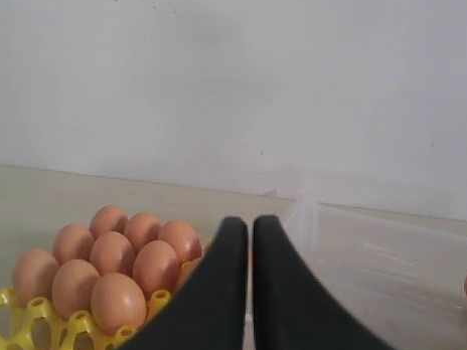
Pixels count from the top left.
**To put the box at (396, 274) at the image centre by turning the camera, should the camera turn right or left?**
Right.

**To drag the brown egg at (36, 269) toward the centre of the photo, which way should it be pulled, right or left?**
Right.

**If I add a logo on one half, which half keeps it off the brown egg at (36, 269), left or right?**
Right.

